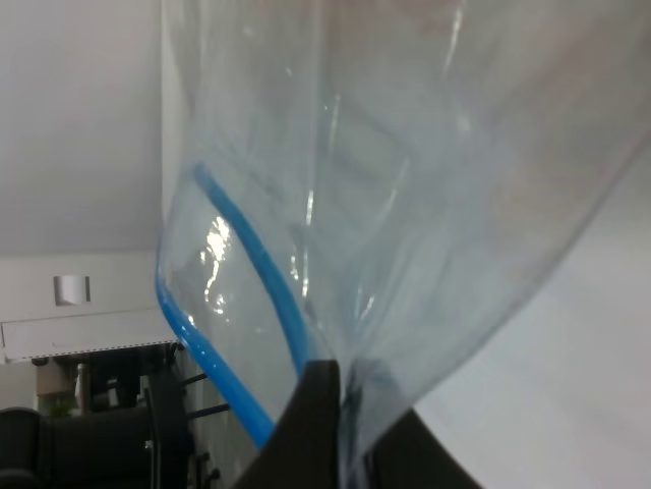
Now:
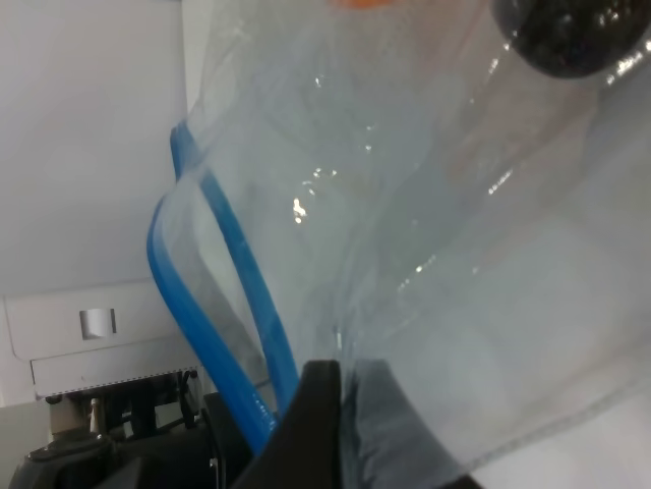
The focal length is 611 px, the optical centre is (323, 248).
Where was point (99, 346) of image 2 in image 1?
[72, 314]
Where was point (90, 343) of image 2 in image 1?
[63, 310]
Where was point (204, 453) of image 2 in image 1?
[141, 436]
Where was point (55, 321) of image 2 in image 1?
[28, 285]
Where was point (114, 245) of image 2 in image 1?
[81, 212]
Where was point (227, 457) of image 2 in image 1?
[162, 441]
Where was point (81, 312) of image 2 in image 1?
[56, 277]
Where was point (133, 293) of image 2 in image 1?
[109, 263]
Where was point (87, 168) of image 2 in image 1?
[55, 131]
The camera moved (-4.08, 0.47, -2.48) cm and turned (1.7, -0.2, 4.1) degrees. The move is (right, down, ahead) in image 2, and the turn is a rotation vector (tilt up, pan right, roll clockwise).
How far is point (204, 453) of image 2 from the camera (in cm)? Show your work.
In image 1: (141, 436)
Lens distortion: small
Without the rotation = (141, 436) rotated by (-1.7, 0.2, -4.1) degrees = (156, 468)
Disparity in x = 156 − 204 = -48 px
Pixels from centre = 156 − 323 = -167 px
Depth = (focal length × move right − pixels from centre × move ahead) / disparity = (611 × (-4.08) − (-167) × (-2.48)) / (-48) = (-2492.88 − 414.16) / (-48) = -2907.04 / (-48) = 60.6 cm
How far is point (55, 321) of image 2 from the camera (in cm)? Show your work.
In image 1: (28, 285)
Lens distortion: small
Without the rotation = (28, 285) rotated by (-1.7, 0.2, -4.1) degrees = (34, 324)
Disparity in x = 34 − 55 = -21 px
Pixels from centre = 34 − 323 = -289 px
Depth = (focal length × move right − pixels from centre × move ahead) / disparity = (611 × (-4.08) − (-289) × (-2.48)) / (-21) = (-2492.88 − 716.72) / (-21) = -3209.6 / (-21) = 152.8 cm
